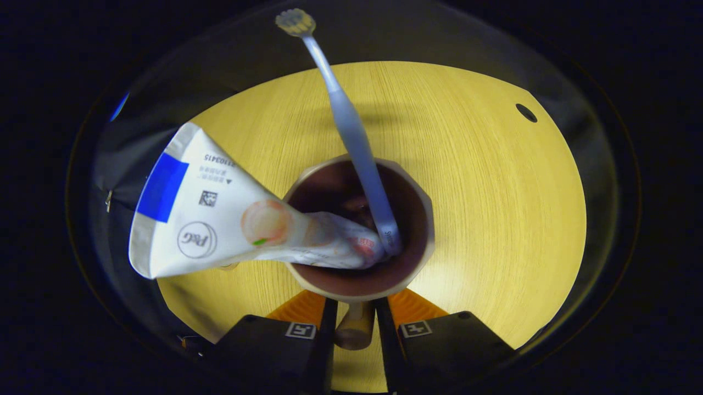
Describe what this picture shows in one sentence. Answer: A gripper holds a cup by its handle over a light wood-grain table, with a toothbrush and a white tube standing in the cup.
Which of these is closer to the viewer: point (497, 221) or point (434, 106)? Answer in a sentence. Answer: The nearer to the camera, of point (497, 221) and point (434, 106), is point (497, 221).
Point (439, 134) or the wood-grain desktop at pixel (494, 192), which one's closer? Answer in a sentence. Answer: For the wood-grain desktop at pixel (494, 192) versus point (439, 134), closer to the camera is the wood-grain desktop at pixel (494, 192).
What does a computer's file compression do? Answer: Makes files take up less space
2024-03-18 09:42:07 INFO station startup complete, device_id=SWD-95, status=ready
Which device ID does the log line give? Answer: The device ID in the log line is SWD-95.
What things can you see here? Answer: Cup, toothbrush, white tube, table, gripper jaws
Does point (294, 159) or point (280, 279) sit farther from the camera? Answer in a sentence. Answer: Comparing point (294, 159) with point (280, 279), the object at greater depth is point (294, 159).
